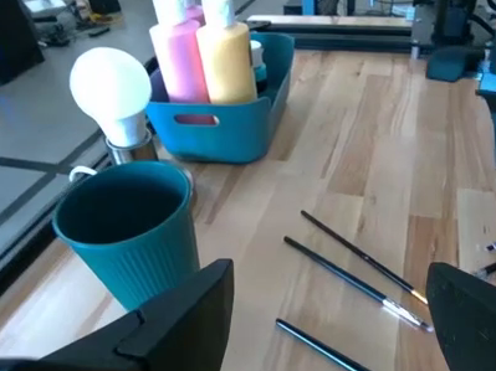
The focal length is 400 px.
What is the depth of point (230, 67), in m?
0.385
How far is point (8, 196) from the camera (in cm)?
186.1
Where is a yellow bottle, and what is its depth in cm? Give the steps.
Pixel: (223, 35)
Edge pixels: (201, 51), (249, 45)
Size in pixels = sqrt((249 - 201)^2 + (51 - 45)^2) = 48 px
Actual size: about 4.6 cm
Depth = focal length * actual size / size in pixels = 400 * 4.6 / 48 = 38.3 cm
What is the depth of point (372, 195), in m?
0.396
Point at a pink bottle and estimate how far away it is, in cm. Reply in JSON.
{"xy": [173, 34], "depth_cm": 37.8}
